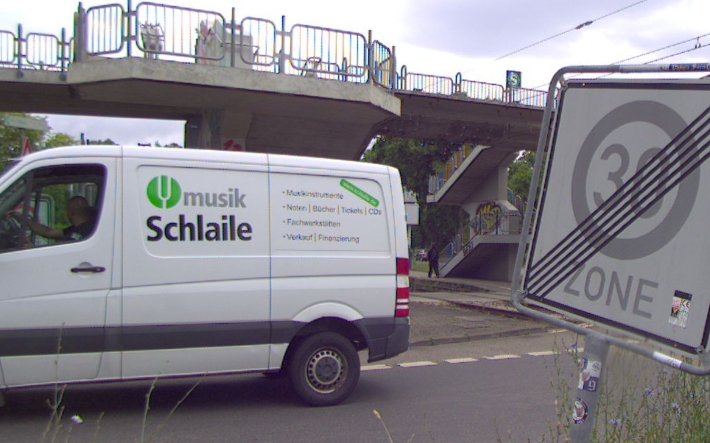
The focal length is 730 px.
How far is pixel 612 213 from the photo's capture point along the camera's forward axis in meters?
2.42

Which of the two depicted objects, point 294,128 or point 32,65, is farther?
point 32,65

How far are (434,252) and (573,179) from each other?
31.9 metres

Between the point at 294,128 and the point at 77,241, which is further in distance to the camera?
the point at 294,128

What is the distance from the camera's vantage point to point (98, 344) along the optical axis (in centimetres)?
630

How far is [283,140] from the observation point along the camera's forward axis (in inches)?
645

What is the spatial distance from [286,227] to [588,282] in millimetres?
4775

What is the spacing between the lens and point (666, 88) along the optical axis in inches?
88.4

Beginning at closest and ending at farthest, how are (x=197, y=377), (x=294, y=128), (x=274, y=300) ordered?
(x=274, y=300), (x=197, y=377), (x=294, y=128)

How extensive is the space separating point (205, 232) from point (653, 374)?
5.34 m

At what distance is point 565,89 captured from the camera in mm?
2606

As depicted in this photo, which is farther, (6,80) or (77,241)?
(6,80)

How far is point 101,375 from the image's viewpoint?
6433 mm

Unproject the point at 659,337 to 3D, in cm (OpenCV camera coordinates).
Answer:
(526, 191, 1197)

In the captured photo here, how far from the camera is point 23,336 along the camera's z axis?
6.15 metres

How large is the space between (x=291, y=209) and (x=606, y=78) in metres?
4.77

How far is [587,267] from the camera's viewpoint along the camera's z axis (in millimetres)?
2449

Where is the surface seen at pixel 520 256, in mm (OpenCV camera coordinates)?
(639, 130, 2744)

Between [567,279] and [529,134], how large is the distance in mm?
24924

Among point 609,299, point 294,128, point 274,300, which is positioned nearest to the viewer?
point 609,299

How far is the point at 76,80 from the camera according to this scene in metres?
13.1

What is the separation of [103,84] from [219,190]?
7413 mm

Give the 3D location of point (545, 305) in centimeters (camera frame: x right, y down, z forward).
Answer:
(70, 30, 259)
